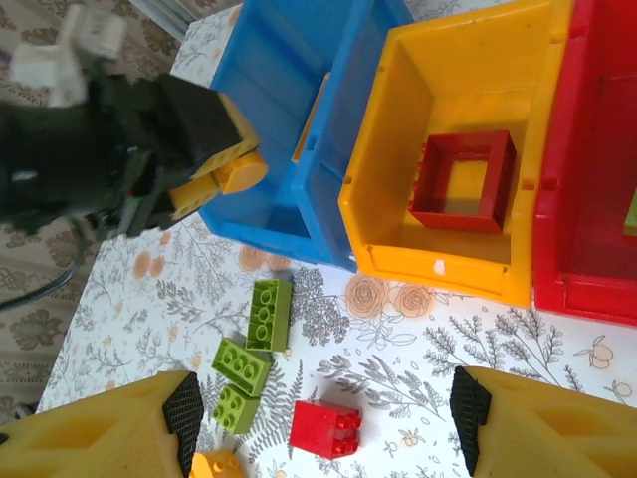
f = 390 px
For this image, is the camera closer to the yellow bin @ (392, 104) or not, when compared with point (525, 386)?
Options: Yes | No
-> No
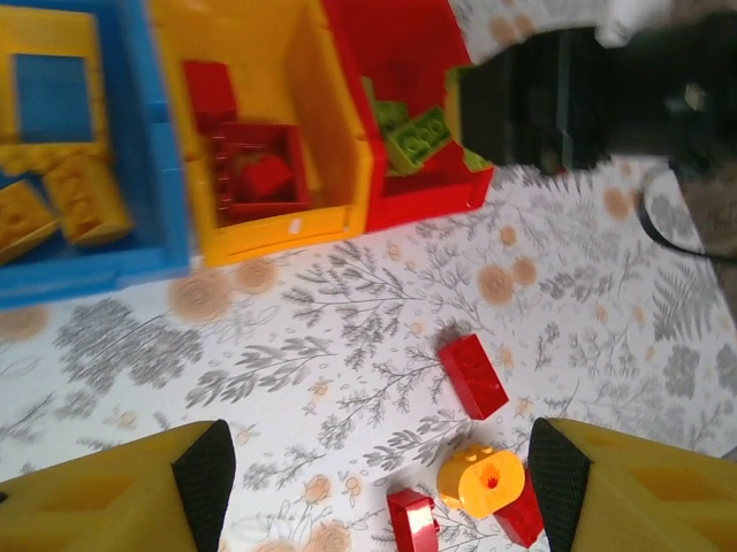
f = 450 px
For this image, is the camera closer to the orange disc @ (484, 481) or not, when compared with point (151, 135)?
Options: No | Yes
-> No
